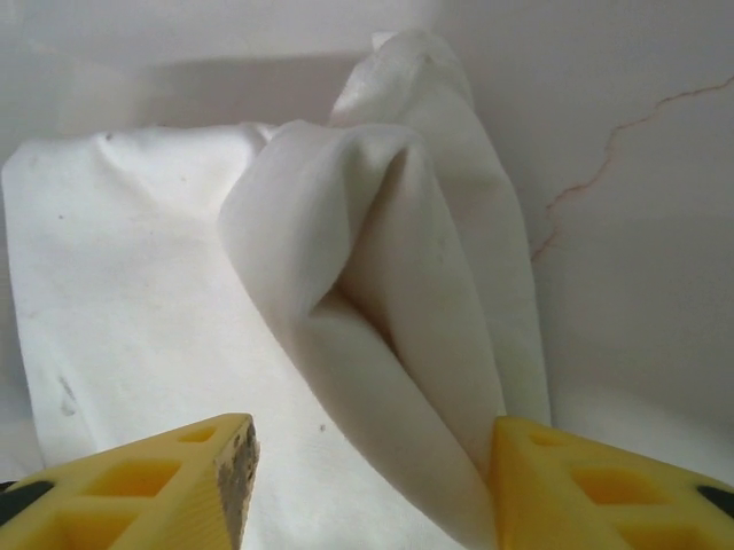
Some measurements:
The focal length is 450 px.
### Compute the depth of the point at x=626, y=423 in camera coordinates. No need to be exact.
11 cm

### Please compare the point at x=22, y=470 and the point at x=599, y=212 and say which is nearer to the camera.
the point at x=599, y=212

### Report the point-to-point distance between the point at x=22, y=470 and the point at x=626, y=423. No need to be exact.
34 cm

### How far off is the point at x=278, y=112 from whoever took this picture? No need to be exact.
16 cm

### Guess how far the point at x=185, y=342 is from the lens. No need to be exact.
18 cm

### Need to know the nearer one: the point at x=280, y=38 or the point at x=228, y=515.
the point at x=228, y=515

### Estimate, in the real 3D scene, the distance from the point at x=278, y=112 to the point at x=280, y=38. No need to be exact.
3 cm

